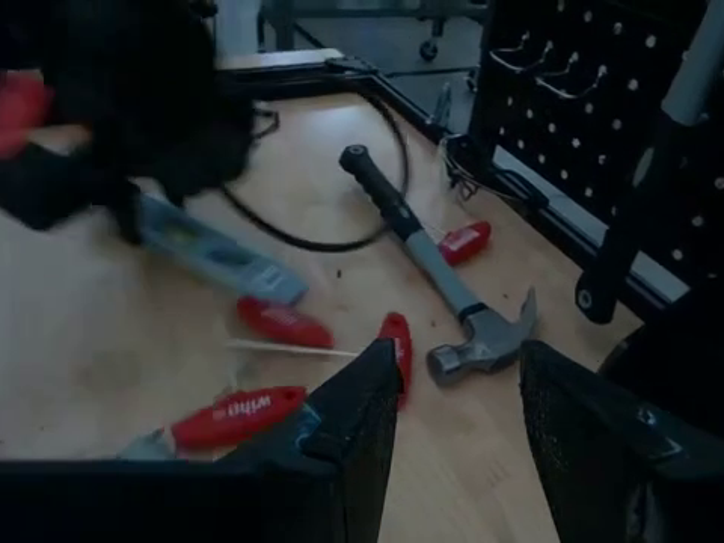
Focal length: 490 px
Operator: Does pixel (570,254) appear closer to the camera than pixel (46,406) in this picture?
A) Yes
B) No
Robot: B) No
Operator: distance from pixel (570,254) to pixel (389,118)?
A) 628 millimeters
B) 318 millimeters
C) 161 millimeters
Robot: B) 318 millimeters
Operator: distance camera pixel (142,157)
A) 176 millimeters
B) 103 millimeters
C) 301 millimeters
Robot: C) 301 millimeters
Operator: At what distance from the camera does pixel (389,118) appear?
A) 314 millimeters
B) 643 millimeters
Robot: B) 643 millimeters
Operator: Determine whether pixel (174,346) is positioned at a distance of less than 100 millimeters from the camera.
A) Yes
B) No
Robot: B) No
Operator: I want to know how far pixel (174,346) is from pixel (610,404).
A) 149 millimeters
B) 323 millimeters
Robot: B) 323 millimeters
